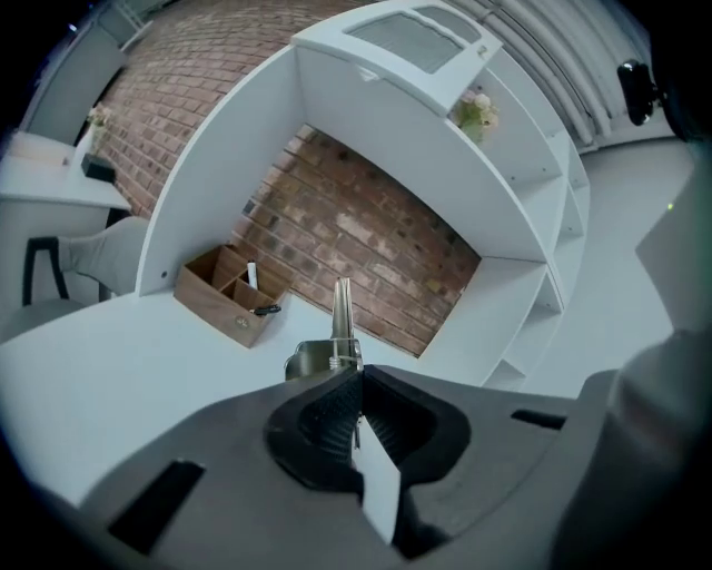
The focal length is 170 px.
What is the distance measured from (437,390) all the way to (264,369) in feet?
0.98

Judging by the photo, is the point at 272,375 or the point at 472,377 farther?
the point at 472,377

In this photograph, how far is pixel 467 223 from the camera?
1.316 feet

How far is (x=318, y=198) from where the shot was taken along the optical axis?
46.7 cm

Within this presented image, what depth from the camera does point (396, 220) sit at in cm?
51.3

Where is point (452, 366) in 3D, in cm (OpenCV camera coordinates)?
(26.2, 23.1, 40.1)

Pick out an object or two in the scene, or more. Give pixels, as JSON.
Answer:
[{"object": "blade", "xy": [340, 314]}]

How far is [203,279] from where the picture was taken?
0.988 feet

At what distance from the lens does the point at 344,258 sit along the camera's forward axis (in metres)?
0.51

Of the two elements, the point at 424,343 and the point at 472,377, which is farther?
the point at 424,343

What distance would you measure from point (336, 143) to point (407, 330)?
0.68 meters

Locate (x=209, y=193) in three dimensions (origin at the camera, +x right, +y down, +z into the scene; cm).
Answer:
(-27.8, -17.1, 23.4)

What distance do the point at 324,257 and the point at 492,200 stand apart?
17.86 inches

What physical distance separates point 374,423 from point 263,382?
0.23 m

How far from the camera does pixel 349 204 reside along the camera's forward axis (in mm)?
483

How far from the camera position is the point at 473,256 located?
58.2 centimetres

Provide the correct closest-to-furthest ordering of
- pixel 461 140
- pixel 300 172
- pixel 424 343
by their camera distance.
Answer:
1. pixel 461 140
2. pixel 300 172
3. pixel 424 343

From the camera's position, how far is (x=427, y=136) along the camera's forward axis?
9.10 inches
